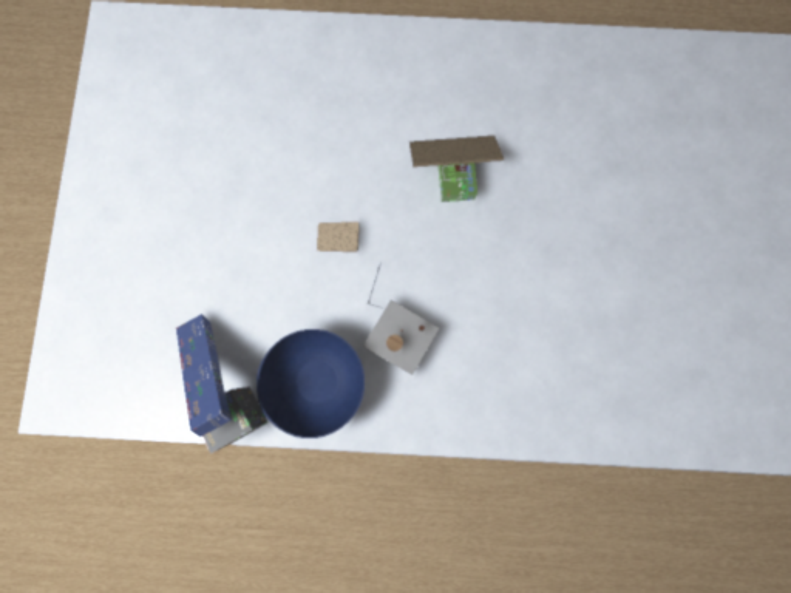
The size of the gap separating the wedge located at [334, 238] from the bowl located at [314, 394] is 16 cm.
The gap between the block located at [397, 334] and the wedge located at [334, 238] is 11 cm.
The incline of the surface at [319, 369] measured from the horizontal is 1 deg.
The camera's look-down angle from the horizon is 81 deg.
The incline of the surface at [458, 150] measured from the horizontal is 33 deg.
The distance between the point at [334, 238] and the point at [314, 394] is 28 cm.
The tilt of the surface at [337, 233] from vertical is 78 deg.
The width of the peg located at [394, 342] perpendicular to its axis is 3 cm.
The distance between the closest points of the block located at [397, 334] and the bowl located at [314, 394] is 2 cm.
